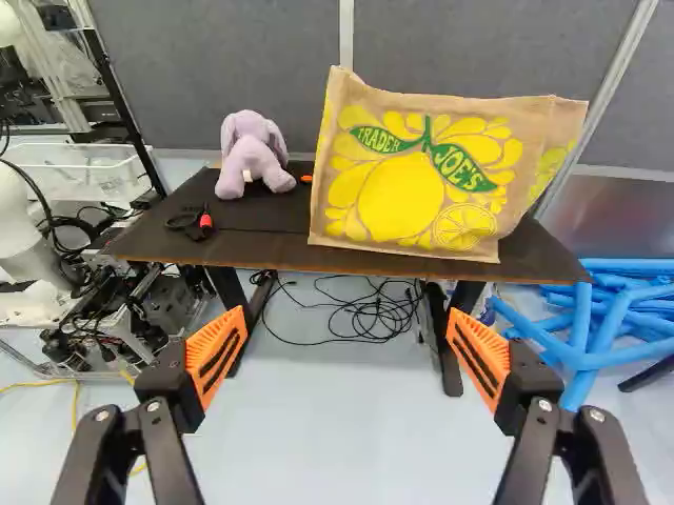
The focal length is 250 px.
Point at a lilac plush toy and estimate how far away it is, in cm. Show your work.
Location: (254, 144)
Opposite edges: (245, 110), (254, 179)
Span in pixels = sqrt((254 - 245)**2 + (179 - 110)**2) = 70 px
Physical span ~ 21.7 cm
Depth = focal length * physical span / span in pixels = 250 * 21.7 / 70 = 77.5 cm
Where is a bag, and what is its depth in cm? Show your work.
Location: (434, 176)
Opposite edges: (316, 154), (545, 185)
Span in pixels = sqrt((545 - 316)**2 + (185 - 154)**2) = 231 px
Physical span ~ 44.6 cm
Depth = focal length * physical span / span in pixels = 250 * 44.6 / 231 = 48.3 cm
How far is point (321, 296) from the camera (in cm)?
132.4
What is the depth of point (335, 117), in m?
0.47
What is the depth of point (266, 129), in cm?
82.9
